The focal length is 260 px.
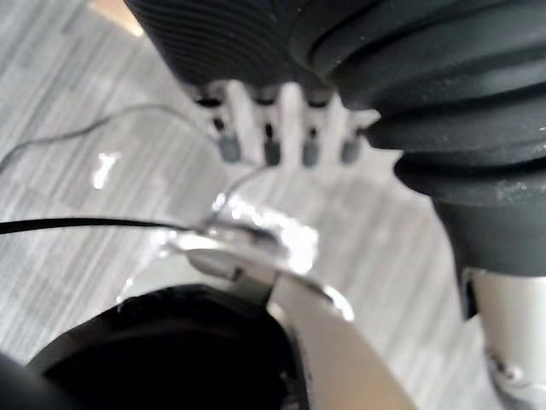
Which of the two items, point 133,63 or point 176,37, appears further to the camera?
point 133,63

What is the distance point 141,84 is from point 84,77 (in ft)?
0.399

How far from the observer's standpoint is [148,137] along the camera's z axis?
60.7 cm

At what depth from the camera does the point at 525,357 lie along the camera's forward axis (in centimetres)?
10.9

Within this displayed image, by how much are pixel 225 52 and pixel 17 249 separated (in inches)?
31.57

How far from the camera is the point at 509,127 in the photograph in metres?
0.048

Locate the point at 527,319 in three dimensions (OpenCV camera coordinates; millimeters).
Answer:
(92, 40, 95)

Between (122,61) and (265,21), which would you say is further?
(122,61)

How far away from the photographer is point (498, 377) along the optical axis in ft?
0.406

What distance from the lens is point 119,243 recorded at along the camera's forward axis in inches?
24.51

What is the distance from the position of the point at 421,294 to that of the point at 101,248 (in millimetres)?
829

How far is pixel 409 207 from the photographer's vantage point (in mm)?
683

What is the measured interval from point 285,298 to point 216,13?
14.7 cm

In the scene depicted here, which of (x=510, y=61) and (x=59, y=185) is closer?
(x=510, y=61)

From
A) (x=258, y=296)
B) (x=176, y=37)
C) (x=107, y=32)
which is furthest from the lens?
(x=107, y=32)

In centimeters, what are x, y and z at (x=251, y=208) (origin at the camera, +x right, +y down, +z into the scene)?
(-7.0, -0.9, 62.0)

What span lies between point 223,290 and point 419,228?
0.664 metres

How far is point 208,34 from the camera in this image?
67 mm

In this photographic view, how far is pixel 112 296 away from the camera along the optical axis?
633mm

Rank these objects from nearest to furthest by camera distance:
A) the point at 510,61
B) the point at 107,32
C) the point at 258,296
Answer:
the point at 510,61, the point at 258,296, the point at 107,32

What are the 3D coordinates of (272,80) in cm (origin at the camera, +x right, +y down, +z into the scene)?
(-0.3, -4.5, 8.8)

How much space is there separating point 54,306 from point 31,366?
2.275 feet

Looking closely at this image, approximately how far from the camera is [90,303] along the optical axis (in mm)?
628
